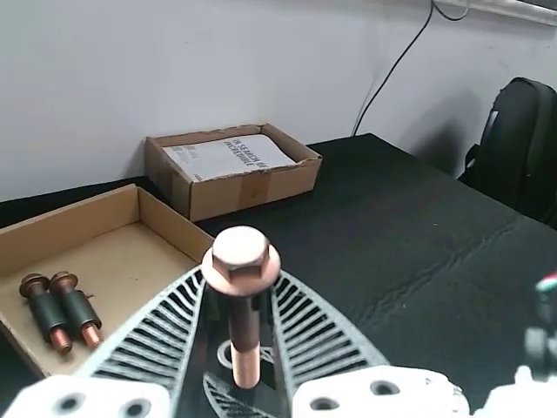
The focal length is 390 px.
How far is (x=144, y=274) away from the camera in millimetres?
339

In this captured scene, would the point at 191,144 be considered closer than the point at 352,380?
No

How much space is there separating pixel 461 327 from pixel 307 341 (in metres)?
0.38

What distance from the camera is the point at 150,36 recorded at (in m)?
0.41

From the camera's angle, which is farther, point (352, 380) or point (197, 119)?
point (197, 119)

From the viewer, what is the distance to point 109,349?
88 millimetres

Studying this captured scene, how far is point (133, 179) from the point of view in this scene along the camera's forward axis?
1.573 ft

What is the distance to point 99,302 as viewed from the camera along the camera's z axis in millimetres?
307

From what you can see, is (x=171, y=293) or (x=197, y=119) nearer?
(x=171, y=293)

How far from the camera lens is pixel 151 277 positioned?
1.110ft

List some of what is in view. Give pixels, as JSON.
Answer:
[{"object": "copper bolt", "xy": [241, 305]}]

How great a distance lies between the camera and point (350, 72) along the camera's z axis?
673 mm

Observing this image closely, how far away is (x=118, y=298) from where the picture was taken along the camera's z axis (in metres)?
0.31

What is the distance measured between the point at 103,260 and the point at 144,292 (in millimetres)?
53

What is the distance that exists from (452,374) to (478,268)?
8.03 inches

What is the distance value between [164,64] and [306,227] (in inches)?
9.82

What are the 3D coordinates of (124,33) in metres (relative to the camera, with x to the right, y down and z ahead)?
(-0.143, -0.165, 0.389)

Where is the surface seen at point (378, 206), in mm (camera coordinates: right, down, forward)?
(159, 7, 586)
